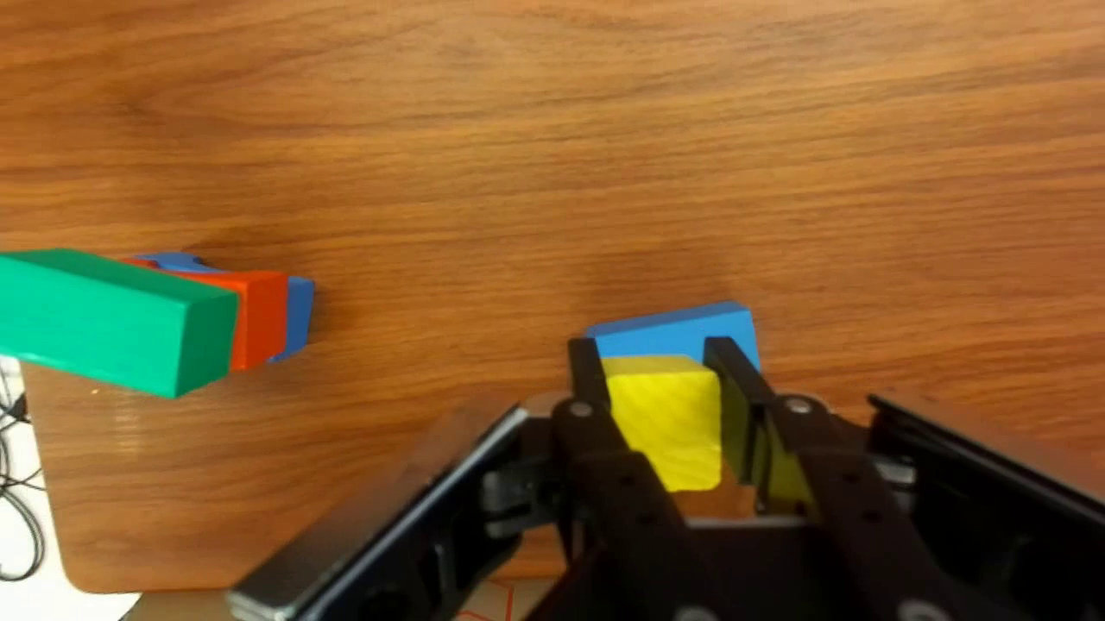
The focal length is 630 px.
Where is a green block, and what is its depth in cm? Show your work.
Location: (105, 320)
Opposite edges: (97, 378), (126, 264)
Apparent size = √((126 - 97)² + (378 - 264)²) = 118 px
Real size ≈ 3.4 cm
Distance = focal length × real size / apparent size = 630 × 3.4 / 118 = 18.2 cm
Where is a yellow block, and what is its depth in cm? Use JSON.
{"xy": [666, 389], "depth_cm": 15.7}
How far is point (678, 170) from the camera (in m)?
0.25
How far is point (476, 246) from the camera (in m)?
0.26
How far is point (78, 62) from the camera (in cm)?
25.6
